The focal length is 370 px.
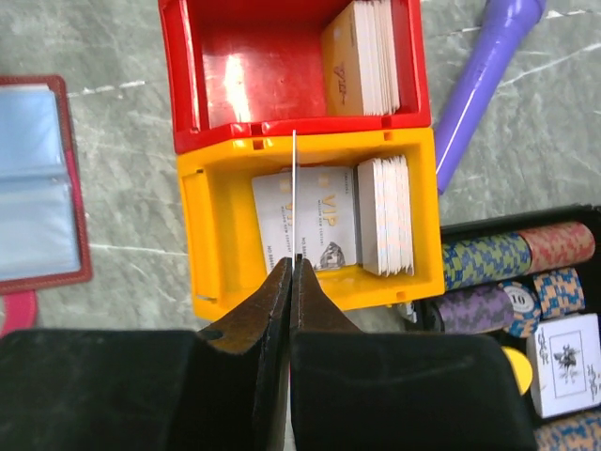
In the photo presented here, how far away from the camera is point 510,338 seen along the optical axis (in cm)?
34.0

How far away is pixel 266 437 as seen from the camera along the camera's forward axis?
7.4 centimetres

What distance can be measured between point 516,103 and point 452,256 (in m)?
0.181

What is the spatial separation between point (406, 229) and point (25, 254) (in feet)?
0.924

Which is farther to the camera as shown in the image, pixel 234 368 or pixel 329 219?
pixel 329 219

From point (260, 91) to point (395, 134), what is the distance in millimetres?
124

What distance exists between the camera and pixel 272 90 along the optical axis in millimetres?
309

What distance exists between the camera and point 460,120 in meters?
0.316

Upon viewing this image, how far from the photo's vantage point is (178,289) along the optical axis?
0.986 ft

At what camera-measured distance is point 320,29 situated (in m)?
0.312

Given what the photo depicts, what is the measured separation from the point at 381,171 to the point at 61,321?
271mm

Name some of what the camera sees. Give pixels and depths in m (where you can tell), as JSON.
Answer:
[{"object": "yellow bin", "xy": [211, 225], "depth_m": 0.260}, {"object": "card holder", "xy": [37, 178], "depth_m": 0.265}, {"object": "thin pale credit card", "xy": [294, 188]}]

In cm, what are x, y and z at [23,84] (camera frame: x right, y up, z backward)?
(-21.3, 10.4, -27.3)

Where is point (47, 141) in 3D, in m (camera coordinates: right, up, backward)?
(-0.190, 0.060, -0.267)

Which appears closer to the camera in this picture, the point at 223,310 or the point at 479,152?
the point at 223,310

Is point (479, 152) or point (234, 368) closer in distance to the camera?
point (234, 368)

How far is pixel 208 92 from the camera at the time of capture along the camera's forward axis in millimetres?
299

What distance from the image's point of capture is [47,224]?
27.0 centimetres
